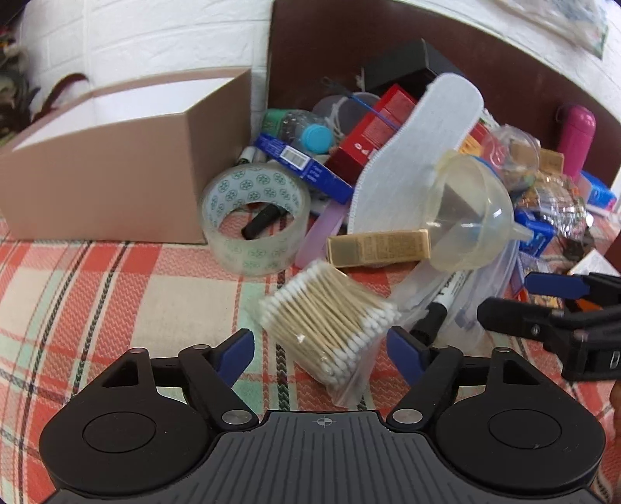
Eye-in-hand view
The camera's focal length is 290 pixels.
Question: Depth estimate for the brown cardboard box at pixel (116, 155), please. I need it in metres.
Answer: around 0.171 metres

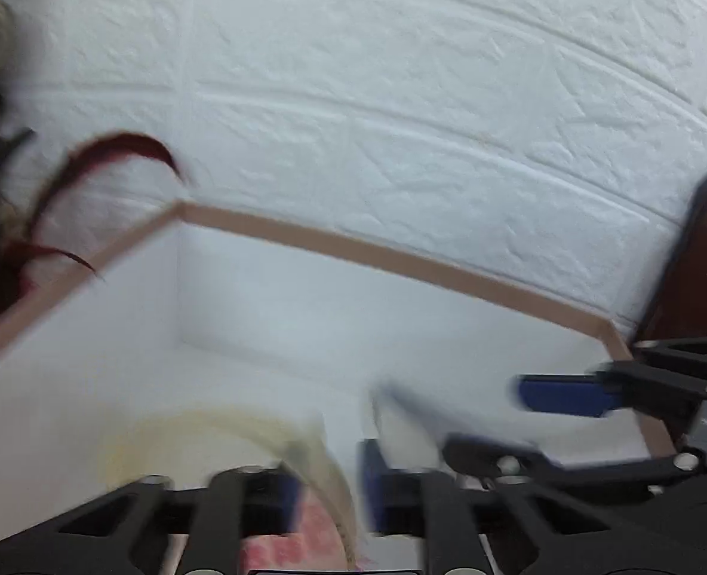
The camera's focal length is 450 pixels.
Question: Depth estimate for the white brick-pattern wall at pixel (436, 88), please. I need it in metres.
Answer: around 0.226 metres

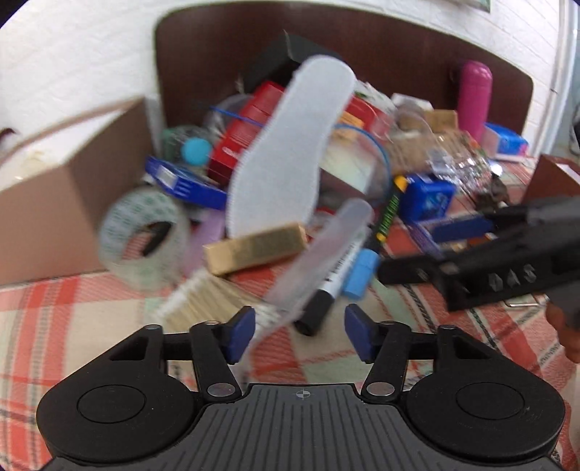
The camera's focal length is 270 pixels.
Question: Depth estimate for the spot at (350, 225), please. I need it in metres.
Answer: around 0.241 metres

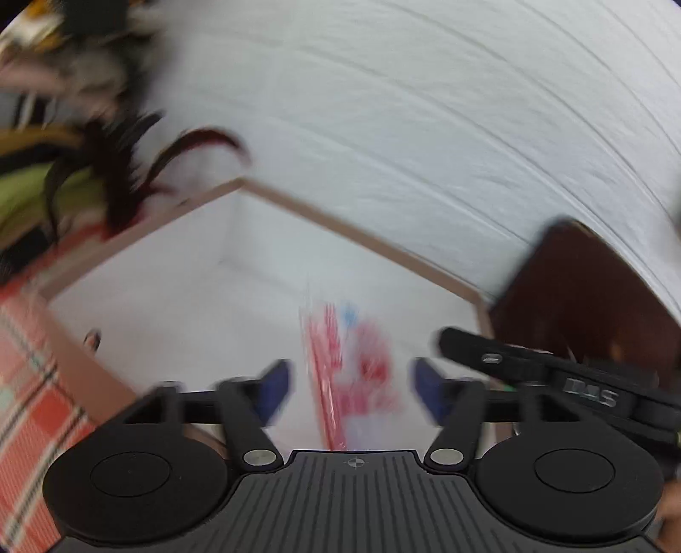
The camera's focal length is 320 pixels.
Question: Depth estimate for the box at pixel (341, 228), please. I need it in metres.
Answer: around 0.334 metres

